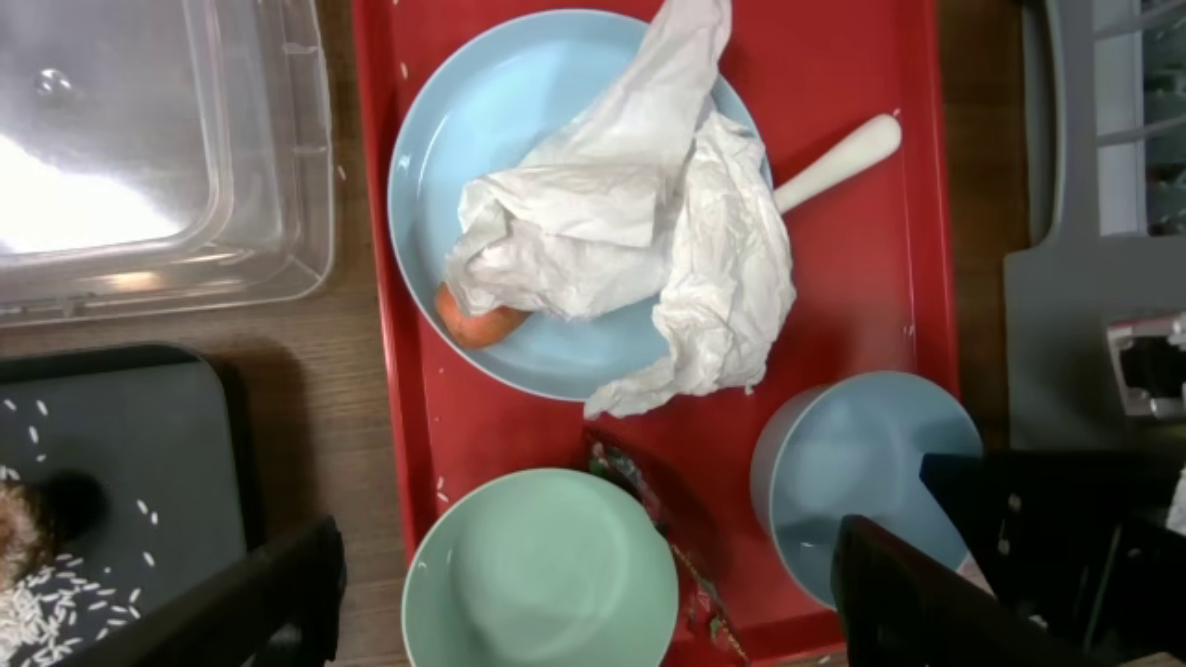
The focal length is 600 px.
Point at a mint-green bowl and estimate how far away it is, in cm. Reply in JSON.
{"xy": [542, 586], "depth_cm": 30.1}
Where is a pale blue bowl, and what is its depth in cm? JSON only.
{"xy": [845, 441], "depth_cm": 32.3}
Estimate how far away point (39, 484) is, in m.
0.26
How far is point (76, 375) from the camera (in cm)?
26.2
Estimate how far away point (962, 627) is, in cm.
6.4
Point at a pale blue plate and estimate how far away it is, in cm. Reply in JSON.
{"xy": [521, 80], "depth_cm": 28.9}
